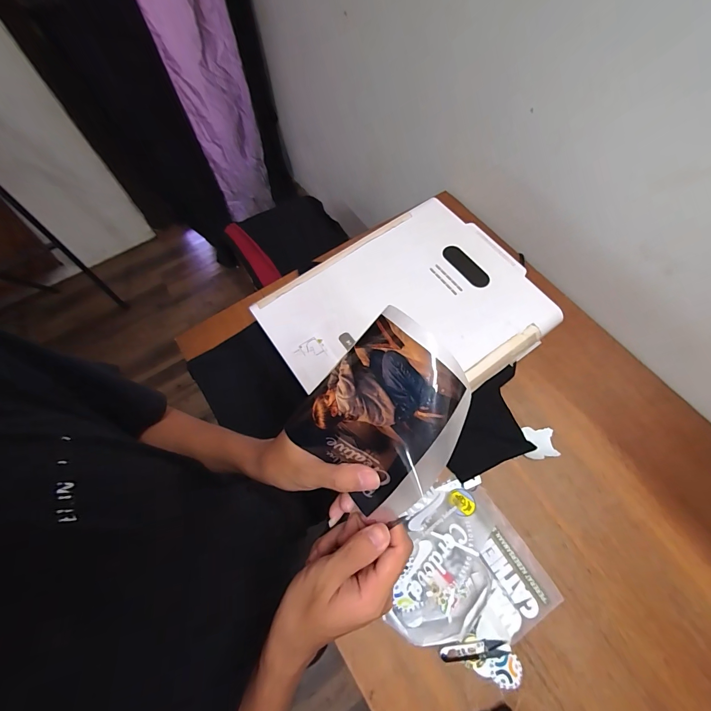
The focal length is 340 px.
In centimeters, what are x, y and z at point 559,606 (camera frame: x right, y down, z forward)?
(37.7, 46.6, 63.1)

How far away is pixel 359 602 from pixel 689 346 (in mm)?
872

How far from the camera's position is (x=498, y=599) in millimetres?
633

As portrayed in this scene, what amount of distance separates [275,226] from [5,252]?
1139 mm

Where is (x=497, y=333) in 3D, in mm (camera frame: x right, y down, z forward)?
(274, -42, 656)

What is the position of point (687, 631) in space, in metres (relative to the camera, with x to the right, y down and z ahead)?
(0.593, 0.493, 0.609)

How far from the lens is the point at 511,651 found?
607 millimetres

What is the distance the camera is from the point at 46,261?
5.163ft

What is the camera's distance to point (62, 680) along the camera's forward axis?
268 millimetres

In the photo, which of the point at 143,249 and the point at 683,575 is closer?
the point at 683,575

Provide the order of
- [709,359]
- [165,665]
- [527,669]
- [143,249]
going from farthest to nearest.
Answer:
[143,249], [709,359], [527,669], [165,665]

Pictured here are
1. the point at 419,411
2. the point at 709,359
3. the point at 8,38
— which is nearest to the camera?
the point at 419,411

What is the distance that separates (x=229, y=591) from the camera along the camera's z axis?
0.326 meters

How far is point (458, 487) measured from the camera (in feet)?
2.345

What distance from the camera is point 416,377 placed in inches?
9.49

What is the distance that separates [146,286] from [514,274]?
6.051 ft

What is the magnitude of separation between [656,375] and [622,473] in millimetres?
259

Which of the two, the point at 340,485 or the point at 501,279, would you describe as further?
the point at 501,279

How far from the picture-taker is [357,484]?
0.255m

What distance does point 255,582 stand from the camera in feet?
1.090

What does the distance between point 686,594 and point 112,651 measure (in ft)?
2.975

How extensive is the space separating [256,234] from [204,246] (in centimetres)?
72.5

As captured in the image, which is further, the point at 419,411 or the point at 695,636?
the point at 695,636
